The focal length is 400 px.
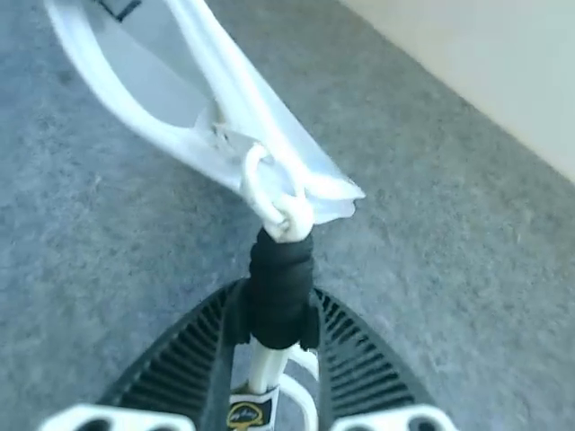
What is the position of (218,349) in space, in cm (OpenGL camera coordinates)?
(-1.9, -3.2, -9.6)

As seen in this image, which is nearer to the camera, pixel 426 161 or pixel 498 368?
pixel 498 368

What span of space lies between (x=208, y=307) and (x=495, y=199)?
12.71 inches

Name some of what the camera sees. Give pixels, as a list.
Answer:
- white ring (269, 193)

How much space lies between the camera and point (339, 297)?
25.4 centimetres

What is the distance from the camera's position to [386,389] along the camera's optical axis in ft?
0.277

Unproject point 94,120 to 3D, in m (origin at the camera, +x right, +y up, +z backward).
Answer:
(-0.145, 0.068, -0.290)

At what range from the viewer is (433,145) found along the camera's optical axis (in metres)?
0.388

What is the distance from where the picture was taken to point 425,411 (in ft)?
0.250

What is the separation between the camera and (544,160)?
0.423m

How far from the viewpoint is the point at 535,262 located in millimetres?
325

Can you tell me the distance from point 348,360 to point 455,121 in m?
0.389

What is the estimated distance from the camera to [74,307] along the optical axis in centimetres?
21.1

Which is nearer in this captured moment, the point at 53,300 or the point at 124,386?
the point at 124,386

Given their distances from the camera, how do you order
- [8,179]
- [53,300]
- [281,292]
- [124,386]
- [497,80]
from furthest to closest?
[497,80] > [8,179] > [53,300] > [281,292] > [124,386]

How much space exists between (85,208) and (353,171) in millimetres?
197

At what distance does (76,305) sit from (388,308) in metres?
0.180

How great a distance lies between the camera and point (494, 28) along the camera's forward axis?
41.7 cm
